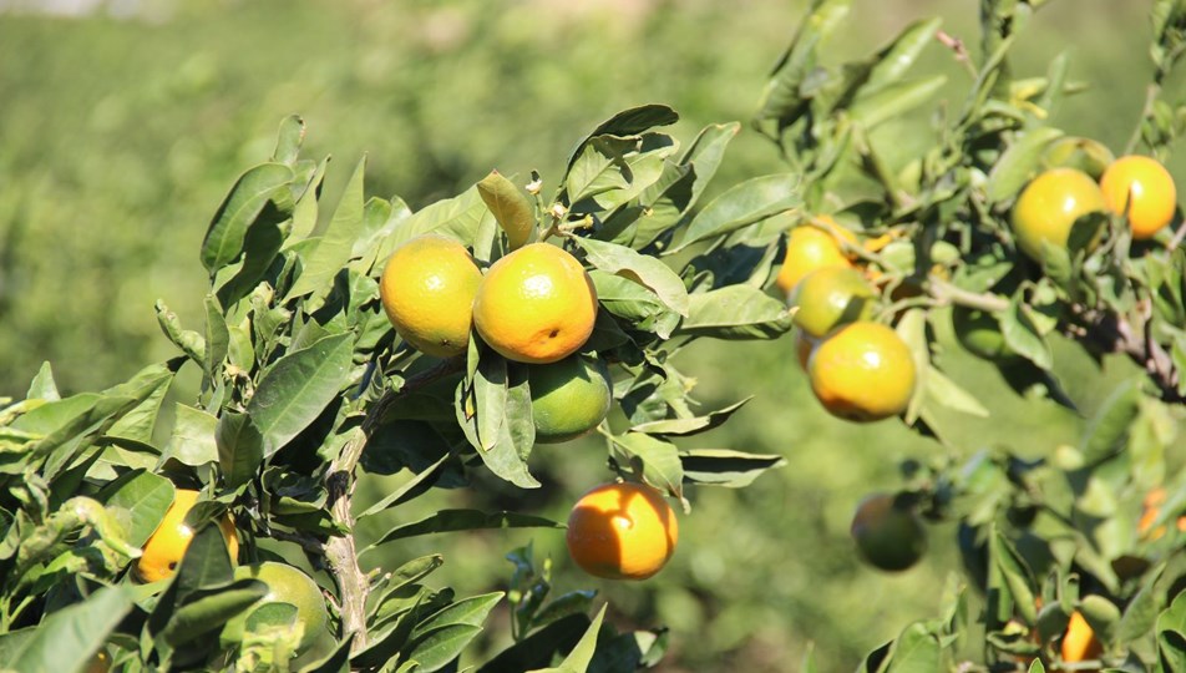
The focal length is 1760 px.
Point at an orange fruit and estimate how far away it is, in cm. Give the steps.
Pixel: (536, 304)
Edges: (477, 330), (592, 281)
Size in the image = sqrt((592 - 477)^2 + (330 - 281)^2) = 125 px
Actual size: about 5.9 cm
Depth = focal length * actual size / size in the image = 1760 * 5.9 / 125 = 83.1 cm
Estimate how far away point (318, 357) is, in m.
0.850
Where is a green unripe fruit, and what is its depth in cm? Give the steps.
Pixel: (568, 398)
Edges: (536, 440), (602, 360)
Size in the image = sqrt((602 - 536)^2 + (440 - 360)^2) = 104 px
Actual size: about 5.1 cm
Depth = focal length * actual size / size in the image = 1760 * 5.1 / 104 = 86.3 cm
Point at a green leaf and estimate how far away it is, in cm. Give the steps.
Pixel: (466, 522)
Edges: (366, 550), (561, 525)
Size in the image = sqrt((561 - 366)^2 + (550 - 525)^2) = 197 px
Actual size: about 10.4 cm
Depth = focal length * actual size / size in the image = 1760 * 10.4 / 197 = 92.9 cm
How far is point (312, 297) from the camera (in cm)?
90.3
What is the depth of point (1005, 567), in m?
1.121
